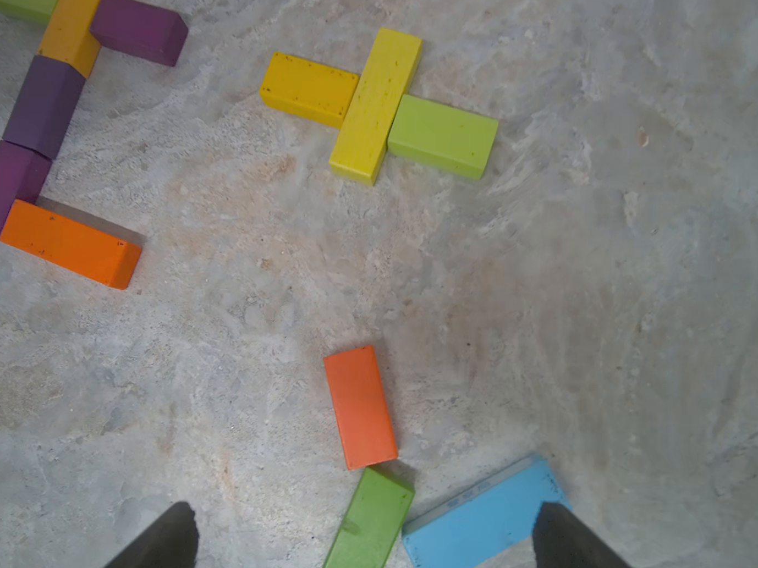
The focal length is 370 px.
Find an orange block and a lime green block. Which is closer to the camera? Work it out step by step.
Orange block: at (38, 231), depth ≈ 24.7 cm
Lime green block: at (375, 515), depth ≈ 20.5 cm
Compare the depths: 20.5 < 24.7
Closer: lime green block
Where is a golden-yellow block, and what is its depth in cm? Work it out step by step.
Pixel: (390, 69)
Opposite edges: (349, 177), (401, 33)
Size in the image = √((401 − 349)² + (177 − 33)²) = 153 px
True size ≈ 9.6 cm
Distance = focal length × true size / size in the image = 370 × 9.6 / 153 = 23.2 cm
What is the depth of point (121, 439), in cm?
23.8
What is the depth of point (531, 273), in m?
0.226
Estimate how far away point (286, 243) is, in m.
0.243
